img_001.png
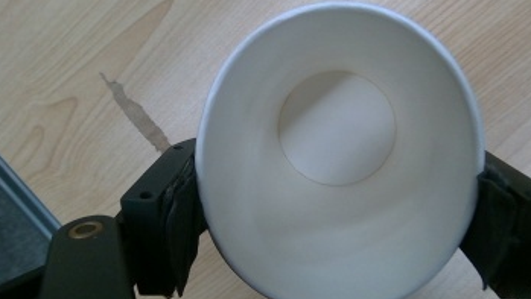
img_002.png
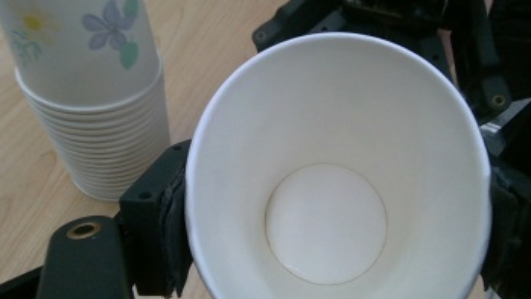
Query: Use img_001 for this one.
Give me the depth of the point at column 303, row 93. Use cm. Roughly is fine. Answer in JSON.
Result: {"answer_cm": 15}
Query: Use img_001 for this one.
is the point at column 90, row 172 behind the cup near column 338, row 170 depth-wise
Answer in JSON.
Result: {"answer": true}
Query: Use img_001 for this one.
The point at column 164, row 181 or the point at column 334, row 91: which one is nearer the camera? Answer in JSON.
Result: {"answer": "point at column 164, row 181"}
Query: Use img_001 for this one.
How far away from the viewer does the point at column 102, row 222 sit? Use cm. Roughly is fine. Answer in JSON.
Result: {"answer_cm": 7}
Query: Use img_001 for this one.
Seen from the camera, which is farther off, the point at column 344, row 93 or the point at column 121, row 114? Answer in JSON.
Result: {"answer": "point at column 121, row 114"}
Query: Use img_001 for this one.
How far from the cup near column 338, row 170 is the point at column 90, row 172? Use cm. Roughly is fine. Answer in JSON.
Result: {"answer_cm": 13}
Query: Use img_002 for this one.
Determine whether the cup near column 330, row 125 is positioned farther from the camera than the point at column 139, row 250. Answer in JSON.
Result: {"answer": true}
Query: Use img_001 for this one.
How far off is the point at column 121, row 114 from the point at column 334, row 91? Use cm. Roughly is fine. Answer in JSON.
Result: {"answer_cm": 11}
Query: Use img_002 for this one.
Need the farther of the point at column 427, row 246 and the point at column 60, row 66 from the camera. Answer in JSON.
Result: {"answer": "point at column 60, row 66"}
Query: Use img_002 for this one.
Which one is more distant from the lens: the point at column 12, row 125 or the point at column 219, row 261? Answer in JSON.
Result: {"answer": "point at column 12, row 125"}
